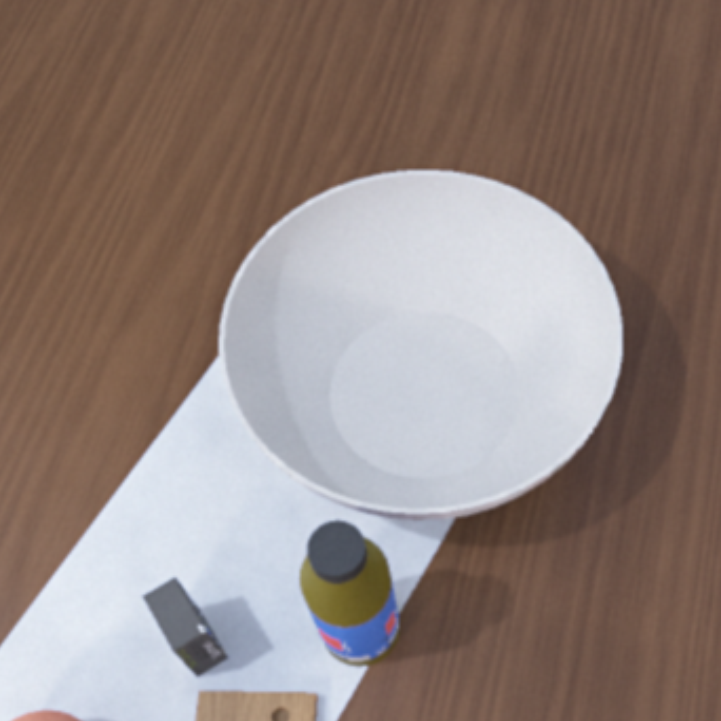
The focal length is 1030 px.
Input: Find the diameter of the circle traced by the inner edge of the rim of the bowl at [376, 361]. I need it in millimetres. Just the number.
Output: 247
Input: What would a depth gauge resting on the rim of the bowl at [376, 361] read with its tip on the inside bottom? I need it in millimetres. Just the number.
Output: 83
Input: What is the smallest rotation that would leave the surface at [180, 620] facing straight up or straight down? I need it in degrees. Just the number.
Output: 0
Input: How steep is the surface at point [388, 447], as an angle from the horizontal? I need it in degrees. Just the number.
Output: 0
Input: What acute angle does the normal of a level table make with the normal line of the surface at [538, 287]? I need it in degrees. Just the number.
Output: 51
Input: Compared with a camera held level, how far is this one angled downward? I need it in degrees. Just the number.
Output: 59
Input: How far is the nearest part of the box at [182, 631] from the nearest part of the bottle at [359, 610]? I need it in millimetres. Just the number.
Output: 59
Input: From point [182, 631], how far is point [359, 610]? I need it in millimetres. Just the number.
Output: 114
